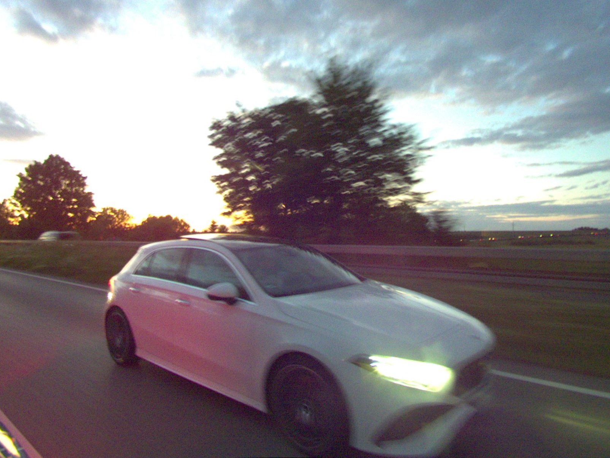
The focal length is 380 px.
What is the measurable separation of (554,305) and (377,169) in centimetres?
1515

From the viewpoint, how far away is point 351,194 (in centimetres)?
2065

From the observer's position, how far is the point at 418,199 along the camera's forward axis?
71.2ft

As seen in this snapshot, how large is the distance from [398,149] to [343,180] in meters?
3.24

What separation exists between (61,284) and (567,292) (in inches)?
490

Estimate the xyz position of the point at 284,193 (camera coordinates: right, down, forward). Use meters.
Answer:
(-1.36, -2.27, 25.22)

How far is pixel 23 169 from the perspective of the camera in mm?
52764

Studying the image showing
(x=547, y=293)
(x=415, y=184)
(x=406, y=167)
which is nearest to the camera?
(x=547, y=293)

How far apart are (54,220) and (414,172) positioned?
170 ft

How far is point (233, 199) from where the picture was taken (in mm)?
27285

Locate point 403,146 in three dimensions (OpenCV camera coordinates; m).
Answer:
(5.05, -4.11, 19.77)

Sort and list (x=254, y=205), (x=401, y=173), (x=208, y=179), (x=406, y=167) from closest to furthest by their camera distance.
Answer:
(x=406, y=167), (x=401, y=173), (x=254, y=205), (x=208, y=179)

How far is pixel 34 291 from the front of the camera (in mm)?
9809

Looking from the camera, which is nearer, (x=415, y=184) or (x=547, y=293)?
(x=547, y=293)

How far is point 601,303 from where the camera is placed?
19.5 ft

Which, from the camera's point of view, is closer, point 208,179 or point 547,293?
point 547,293

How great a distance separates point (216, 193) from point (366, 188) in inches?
527

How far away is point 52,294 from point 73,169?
57.6 metres

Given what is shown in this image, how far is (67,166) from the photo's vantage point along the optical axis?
55.9 meters

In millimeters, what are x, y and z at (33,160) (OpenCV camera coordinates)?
(-40805, -10005, 55249)

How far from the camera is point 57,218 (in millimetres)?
52201

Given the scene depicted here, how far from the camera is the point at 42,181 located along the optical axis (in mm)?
51939

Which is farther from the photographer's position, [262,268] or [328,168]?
[328,168]
